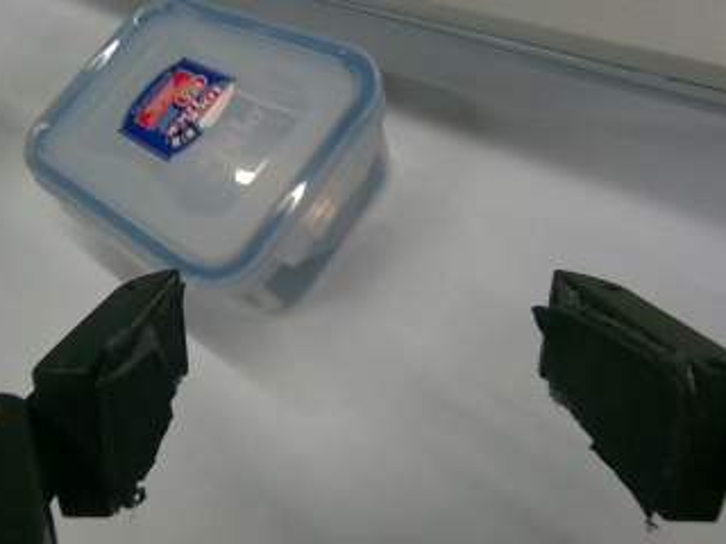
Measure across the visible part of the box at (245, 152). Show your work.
True span ≈ 12.3 cm
Edge pixels: (98, 52), (352, 224)
Span in pixels = √((352 − 98)² + (224 − 52)²) = 307 px
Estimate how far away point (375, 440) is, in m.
0.157
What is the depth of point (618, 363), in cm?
7.4
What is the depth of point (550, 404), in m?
0.147
